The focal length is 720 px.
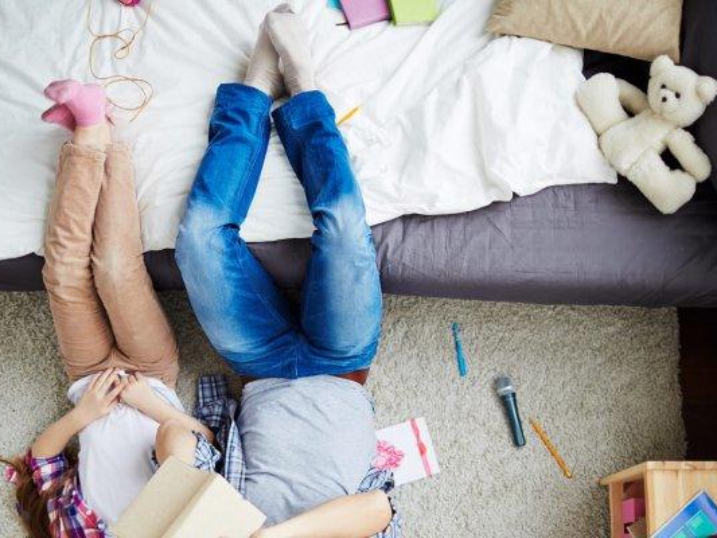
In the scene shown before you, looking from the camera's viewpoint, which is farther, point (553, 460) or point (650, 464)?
point (553, 460)

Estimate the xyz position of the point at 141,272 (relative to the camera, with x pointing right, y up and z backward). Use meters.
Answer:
(-0.45, -0.01, -1.49)

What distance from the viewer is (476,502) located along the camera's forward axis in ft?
5.45

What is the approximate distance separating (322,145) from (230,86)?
0.24 metres

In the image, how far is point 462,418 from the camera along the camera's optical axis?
5.56 ft

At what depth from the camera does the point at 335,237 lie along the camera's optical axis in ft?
4.45

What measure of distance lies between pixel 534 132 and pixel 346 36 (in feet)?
1.51

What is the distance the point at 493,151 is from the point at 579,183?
7.5 inches

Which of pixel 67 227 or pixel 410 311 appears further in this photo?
pixel 410 311

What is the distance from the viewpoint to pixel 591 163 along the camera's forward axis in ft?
4.60

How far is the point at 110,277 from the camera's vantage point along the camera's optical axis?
57.2 inches

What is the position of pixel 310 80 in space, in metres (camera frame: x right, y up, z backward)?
(-0.10, 0.39, -1.48)

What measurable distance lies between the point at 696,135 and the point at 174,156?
105cm

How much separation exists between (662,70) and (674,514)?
84 cm

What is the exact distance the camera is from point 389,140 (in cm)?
147

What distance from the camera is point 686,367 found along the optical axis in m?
1.72

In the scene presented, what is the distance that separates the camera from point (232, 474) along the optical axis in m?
1.33

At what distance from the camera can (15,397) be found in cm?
176

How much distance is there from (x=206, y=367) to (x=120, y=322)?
1.00 feet

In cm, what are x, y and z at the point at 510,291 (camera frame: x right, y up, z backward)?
(31, -5, -146)

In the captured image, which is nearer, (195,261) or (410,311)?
(195,261)
